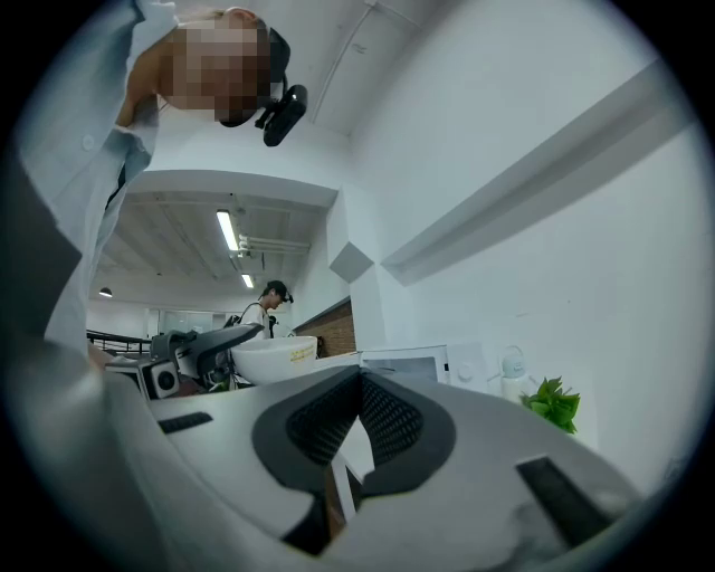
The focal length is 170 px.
Could you estimate how far the bowl @ [275, 358] is from the camera?
(A) 9.2 centimetres
(B) 13.5 centimetres
Answer: (B) 13.5 centimetres
Check whether the distance from the camera to point [261, 279] is below 1000 centimetres.
(A) Yes
(B) No
Answer: (A) Yes
How far away does point [205, 278] sit from the point where this was shot?
(A) 1381.3 centimetres
(B) 403.1 centimetres
(C) 746.2 centimetres
(D) 217.7 centimetres
Answer: (B) 403.1 centimetres
What depth would a depth sensor at the camera report for point [473, 387]?
(A) 64.0 centimetres
(B) 18.4 centimetres
(C) 34.4 centimetres
Answer: (C) 34.4 centimetres
What's the distance to point [393, 143] from the camera position?
(A) 85.2 centimetres
(B) 132.3 centimetres
Answer: (A) 85.2 centimetres
Estimate how far from the lens point [450, 303] is.
(A) 152.1 centimetres
(B) 34.5 centimetres
(C) 319.6 centimetres
(D) 72.4 centimetres
Answer: (D) 72.4 centimetres
